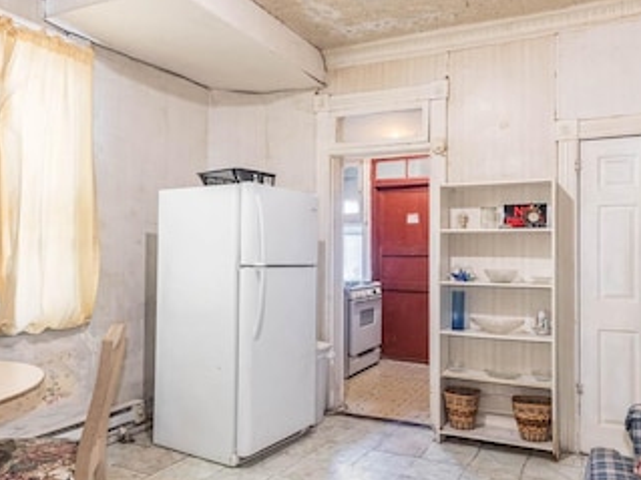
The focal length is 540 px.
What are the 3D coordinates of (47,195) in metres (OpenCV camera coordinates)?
(-1.55, -0.24, 3.19)

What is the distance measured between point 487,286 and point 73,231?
104 inches

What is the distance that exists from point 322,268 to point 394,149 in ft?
3.51

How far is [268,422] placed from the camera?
3.28 metres

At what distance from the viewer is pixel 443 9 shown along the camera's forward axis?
11.7 feet

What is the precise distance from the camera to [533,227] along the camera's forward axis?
339cm

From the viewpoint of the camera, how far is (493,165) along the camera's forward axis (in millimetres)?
3713

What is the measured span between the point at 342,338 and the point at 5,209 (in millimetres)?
2476

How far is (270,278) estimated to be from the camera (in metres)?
3.34

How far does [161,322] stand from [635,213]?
121 inches

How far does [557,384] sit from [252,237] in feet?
6.99

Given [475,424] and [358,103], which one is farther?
[358,103]

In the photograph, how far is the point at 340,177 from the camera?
14.3 feet

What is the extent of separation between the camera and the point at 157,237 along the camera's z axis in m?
3.82

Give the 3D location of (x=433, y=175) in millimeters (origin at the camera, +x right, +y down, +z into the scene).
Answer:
(824, -451, 3876)

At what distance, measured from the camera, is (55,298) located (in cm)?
318

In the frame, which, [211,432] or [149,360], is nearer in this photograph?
[211,432]

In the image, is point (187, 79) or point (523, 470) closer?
point (523, 470)

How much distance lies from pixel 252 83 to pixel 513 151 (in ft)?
6.68

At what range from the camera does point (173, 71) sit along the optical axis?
13.5 ft

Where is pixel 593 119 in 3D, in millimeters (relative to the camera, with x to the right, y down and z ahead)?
(1752, -759, 3393)
